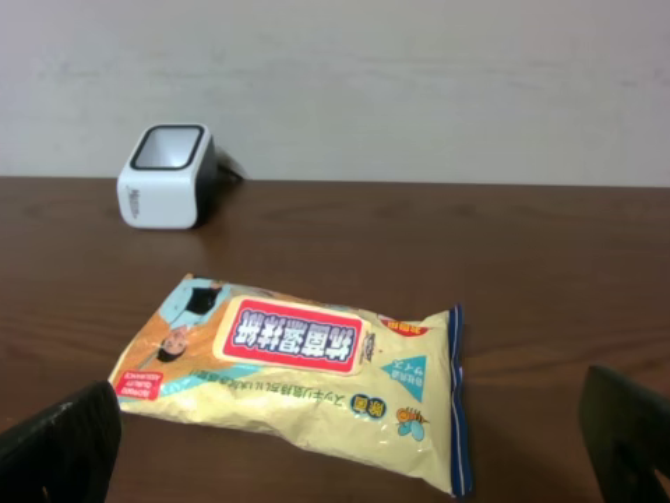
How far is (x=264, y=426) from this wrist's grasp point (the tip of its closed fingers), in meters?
0.172

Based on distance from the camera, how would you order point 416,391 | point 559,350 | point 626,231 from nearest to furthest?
point 416,391
point 559,350
point 626,231

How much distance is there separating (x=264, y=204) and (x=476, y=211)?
0.249 meters

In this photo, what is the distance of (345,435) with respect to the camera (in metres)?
0.239

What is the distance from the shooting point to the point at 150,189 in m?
0.475

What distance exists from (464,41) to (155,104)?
14.98 inches

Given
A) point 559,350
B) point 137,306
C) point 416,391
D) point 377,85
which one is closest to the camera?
point 416,391

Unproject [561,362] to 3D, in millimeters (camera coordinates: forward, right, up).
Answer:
(316, 160, -78)

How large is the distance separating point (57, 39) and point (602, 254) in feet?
2.148

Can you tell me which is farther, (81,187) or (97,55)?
(81,187)

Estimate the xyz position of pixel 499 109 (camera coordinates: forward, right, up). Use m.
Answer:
(0.534, 0.195, 0.168)

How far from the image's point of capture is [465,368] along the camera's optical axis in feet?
1.037

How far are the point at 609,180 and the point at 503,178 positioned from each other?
0.132 m

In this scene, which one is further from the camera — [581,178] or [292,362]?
[581,178]

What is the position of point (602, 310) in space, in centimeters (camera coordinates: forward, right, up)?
(36.1, 21.6, -4.8)

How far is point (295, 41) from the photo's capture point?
516 mm

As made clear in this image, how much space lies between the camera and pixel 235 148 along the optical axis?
1.946ft

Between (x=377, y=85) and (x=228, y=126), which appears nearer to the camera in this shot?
(x=377, y=85)

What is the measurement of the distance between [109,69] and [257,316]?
43.7 cm

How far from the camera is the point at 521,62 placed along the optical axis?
0.504 metres

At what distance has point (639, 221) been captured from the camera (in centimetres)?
48.5

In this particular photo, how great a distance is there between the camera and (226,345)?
0.280 metres

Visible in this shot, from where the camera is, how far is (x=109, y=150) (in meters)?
0.612

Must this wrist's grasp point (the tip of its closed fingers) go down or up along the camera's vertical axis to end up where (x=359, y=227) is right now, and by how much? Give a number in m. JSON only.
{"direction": "up", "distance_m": 0.061}

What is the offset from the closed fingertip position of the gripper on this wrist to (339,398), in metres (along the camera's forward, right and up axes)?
(0.149, 0.002, -0.045)

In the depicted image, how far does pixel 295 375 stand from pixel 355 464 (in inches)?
2.41

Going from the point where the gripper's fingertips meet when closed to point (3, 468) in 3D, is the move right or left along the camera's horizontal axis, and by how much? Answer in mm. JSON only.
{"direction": "left", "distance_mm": 47}
